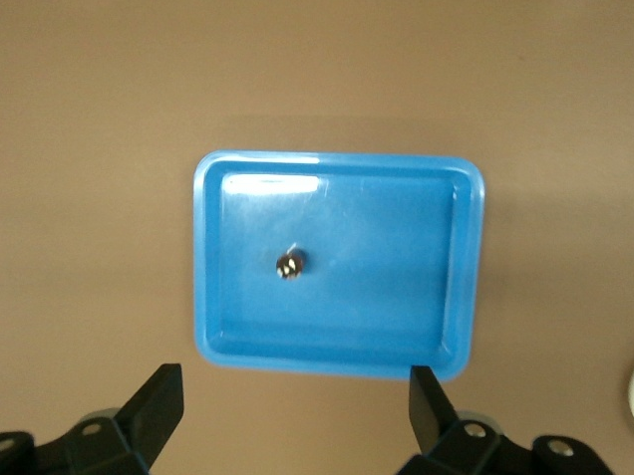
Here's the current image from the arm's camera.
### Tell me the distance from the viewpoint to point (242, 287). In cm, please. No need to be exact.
Depth: 49 centimeters.

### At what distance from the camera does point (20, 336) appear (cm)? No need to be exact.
Roughly 52 centimeters.

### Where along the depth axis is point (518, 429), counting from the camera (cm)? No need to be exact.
I'd estimate 49 centimeters.

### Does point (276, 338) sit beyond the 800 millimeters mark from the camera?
No.

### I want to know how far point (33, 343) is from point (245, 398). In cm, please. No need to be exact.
Around 30 centimeters, point to point.

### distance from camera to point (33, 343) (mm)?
The depth is 525 millimeters.

